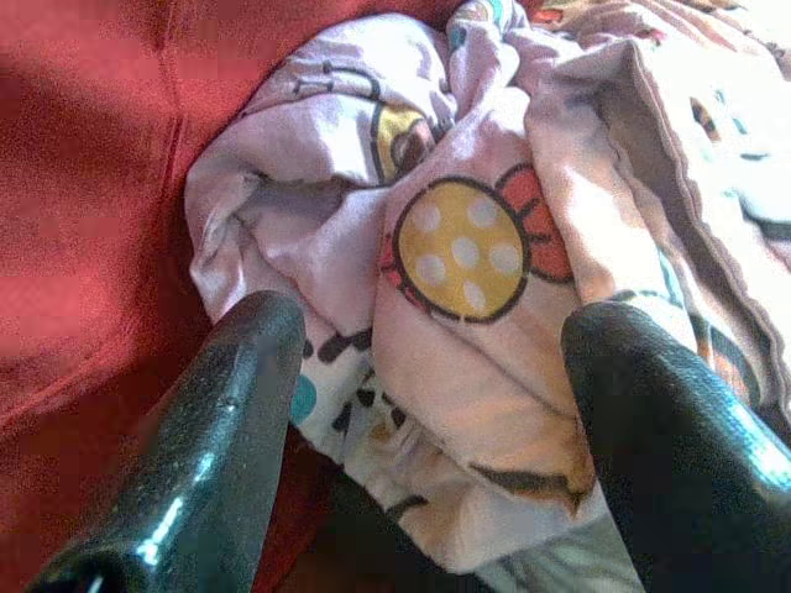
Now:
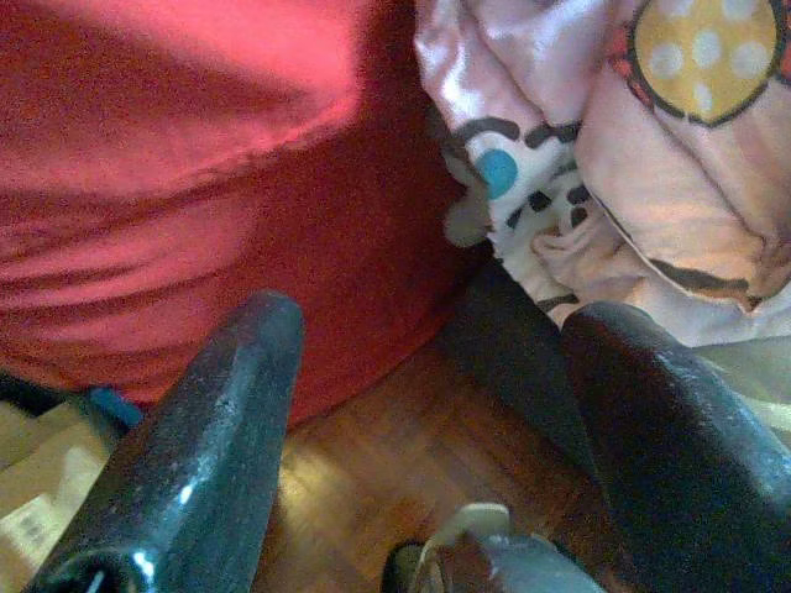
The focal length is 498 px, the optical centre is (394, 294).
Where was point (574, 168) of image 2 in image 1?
[381, 371]
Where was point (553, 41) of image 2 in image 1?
[330, 256]
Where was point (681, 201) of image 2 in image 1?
[482, 400]
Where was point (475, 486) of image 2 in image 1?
out of view
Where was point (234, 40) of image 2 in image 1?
out of view
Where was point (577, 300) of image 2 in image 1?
[425, 501]
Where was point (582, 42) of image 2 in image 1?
[357, 254]
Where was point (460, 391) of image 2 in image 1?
[361, 591]
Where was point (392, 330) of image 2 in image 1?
hidden
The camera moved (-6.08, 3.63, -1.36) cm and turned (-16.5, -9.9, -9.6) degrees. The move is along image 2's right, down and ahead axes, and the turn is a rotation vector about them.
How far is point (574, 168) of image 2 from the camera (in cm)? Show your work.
Same point in image 1: (381, 371)
Lens distortion: small
With the camera's turn undone = (381, 371) rotated by (16.5, 9.9, 9.6) degrees = (467, 231)
Disparity in x = 467 - 574 = -107 px
Pixels from centre = 467 - 394 = 73 px
Depth = (focal length × move right - pixels from centre × move ahead) / disparity = (498 × (-6.08) - 73 × (-1.36)) / (-107) = (-3027.84 - (-99.28)) / (-107) = -2928.56 / (-107) = 27.4 cm
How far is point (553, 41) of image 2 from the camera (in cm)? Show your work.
Same point in image 1: (330, 256)
Lens distortion: small
With the camera's turn undone = (330, 256) rotated by (16.5, 9.9, 9.6) degrees = (436, 102)
Disparity in x = 436 - 553 = -117 px
Pixels from centre = 436 - 394 = 42 px
Depth = (focal length × move right - pixels from centre × move ahead) / disparity = (498 × (-6.08) - 42 × (-1.36)) / (-117) = (-3027.84 - (-57.12)) / (-117) = -2970.72 / (-117) = 25.4 cm
